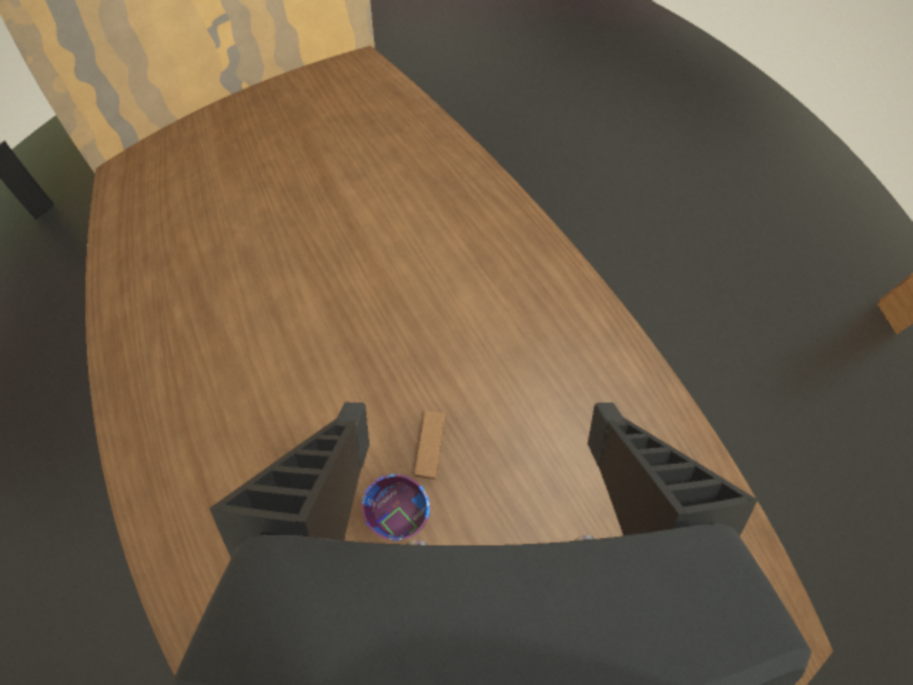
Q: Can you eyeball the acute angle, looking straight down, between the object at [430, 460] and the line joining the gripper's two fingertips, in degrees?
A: 82°
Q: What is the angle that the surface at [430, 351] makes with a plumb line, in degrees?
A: 90°
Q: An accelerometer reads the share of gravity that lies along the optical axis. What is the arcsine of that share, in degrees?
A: 64°
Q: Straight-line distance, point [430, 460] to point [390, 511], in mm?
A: 77 millimetres
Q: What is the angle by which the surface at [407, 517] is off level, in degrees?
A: 0°
